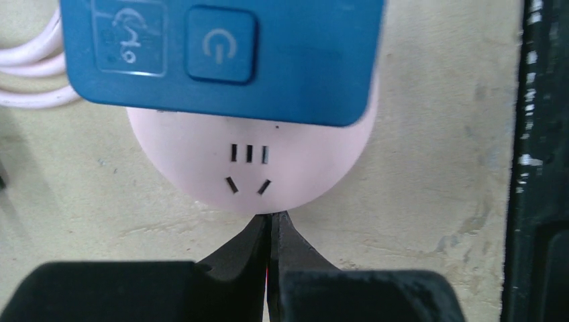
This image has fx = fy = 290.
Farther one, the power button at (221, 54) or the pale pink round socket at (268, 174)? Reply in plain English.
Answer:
Comparing the power button at (221, 54) with the pale pink round socket at (268, 174), the object at greater depth is the pale pink round socket.
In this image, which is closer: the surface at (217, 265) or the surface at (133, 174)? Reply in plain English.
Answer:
Of the surface at (217, 265) and the surface at (133, 174), nearest the camera position is the surface at (217, 265).
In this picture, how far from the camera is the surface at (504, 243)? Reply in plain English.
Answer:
The z-distance from the camera to the surface at (504, 243) is 168 mm.
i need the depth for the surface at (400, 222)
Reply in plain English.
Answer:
In this image, the depth of the surface at (400, 222) is roughly 162 mm.
